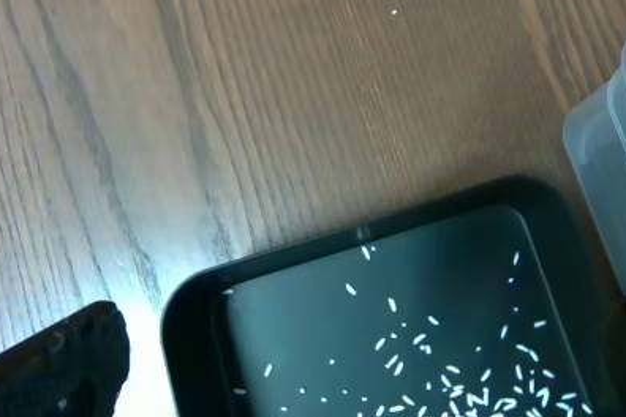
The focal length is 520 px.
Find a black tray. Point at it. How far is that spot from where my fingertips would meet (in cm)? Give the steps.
Where the fingertips would meet: pixel (355, 328), depth ~ 9.5 cm
Black tray: pixel (267, 311), depth ~ 25.7 cm
Forward = object depth - fingertip depth = 25.7 - 9.5 = 16.2 cm
Right of the fingertips ~ -4.6 cm
Down from the fingertips ~ 4.9 cm
Distance = sqrt(forward**2 + right**2 + down**2) = sqrt(16.2**2 + (-4.6)**2 + 4.9**2) = 17.5 cm
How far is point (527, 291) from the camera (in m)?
0.259
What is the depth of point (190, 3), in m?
0.290
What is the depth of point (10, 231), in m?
0.267
